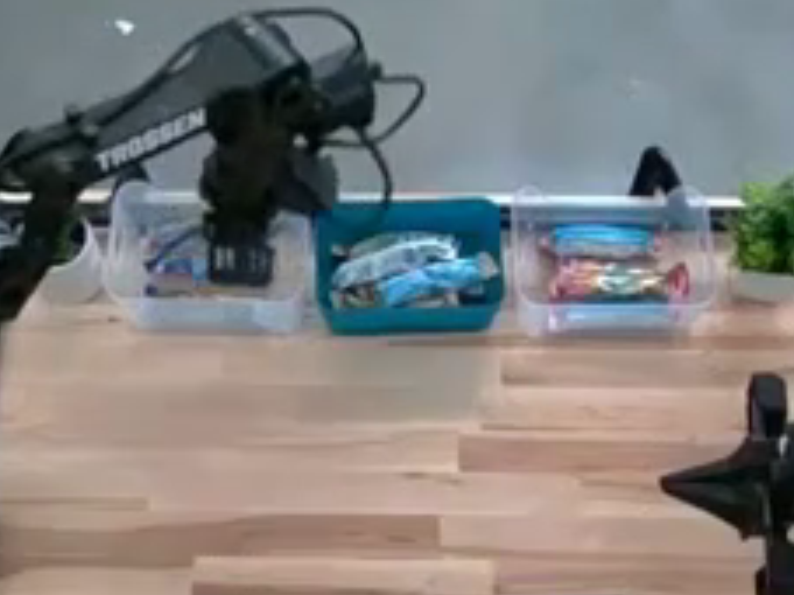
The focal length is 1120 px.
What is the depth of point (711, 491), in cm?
88.8
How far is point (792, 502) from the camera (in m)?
0.856
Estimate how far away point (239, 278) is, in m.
0.966
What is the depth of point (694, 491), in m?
0.893
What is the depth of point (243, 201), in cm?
96.8
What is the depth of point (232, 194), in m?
0.961
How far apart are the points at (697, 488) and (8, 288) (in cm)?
54.6
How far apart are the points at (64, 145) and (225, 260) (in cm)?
21.7
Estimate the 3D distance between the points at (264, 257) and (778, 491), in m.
0.471
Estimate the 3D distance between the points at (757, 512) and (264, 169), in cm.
48.2
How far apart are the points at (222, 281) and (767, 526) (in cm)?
49.5
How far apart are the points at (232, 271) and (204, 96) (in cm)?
19.1
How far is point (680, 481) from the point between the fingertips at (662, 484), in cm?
1.5
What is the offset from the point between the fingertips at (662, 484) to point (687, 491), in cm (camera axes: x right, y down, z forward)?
1.6, 0.4, -1.5
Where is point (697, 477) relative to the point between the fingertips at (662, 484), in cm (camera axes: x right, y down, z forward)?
2.5, -0.7, -1.2
